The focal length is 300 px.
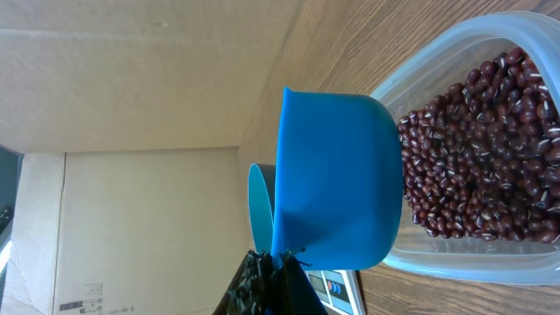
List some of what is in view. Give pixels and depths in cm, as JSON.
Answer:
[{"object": "scoop", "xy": [337, 175], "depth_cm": 10.2}, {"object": "cardboard wall", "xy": [143, 124], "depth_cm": 89.6}]

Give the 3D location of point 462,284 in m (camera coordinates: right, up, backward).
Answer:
(0.141, -0.098, -0.229)

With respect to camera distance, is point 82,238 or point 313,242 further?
point 82,238

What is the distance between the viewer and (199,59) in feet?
2.01

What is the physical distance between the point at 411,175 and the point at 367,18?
0.19 m

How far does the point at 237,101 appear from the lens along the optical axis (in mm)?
821

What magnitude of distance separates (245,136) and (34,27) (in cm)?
64.0

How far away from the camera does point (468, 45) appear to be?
140 millimetres

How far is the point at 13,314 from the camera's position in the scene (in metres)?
0.94

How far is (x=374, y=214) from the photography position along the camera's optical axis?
10.3 cm

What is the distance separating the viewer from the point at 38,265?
0.98 m

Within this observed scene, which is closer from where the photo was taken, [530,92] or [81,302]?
[530,92]

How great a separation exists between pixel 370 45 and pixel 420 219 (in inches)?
7.52

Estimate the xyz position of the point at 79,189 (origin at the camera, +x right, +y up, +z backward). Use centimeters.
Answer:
(-69.8, -11.0, -103.7)

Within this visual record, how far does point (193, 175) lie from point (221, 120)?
33.4 cm

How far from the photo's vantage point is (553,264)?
10.5 centimetres

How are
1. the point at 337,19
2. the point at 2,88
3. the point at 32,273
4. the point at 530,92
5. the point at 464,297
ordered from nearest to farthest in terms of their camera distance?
the point at 530,92 < the point at 464,297 < the point at 337,19 < the point at 2,88 < the point at 32,273

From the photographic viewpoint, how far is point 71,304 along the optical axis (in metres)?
0.99
